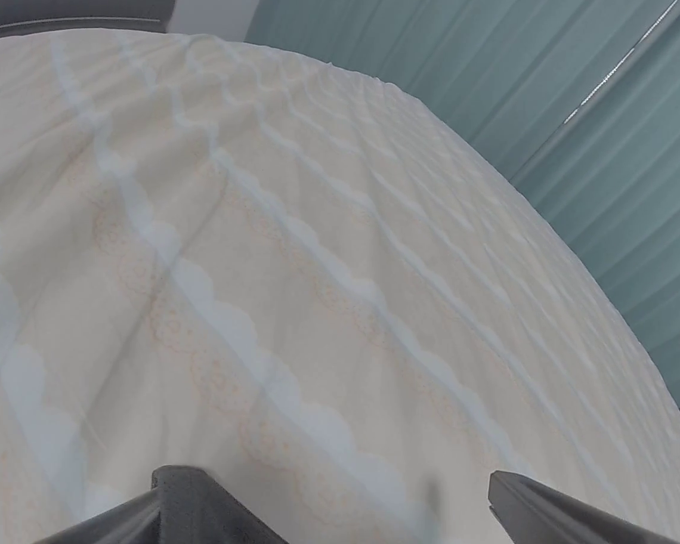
Between point (442, 339) and point (501, 206), what's the distance?
A: 0.28 m
B: 0.45 m
B
How long would a straight line from point (75, 391) to point (410, 62) be?
A: 2.27 m
B: 3.36 m
C: 1.53 m
D: 5.00 m
C
Tell me if point (293, 371) is nearer to the camera than 0.2 m.
A: No
B: Yes
B
the depth at point (501, 206)?
A: 0.54 m
B: 0.28 m
A
Would point (75, 391) be more than 0.05 m from the camera in this shot?
A: Yes
B: No
A
Which is closer: point (229, 130), point (491, 126)?
A: point (229, 130)
B: point (491, 126)
A
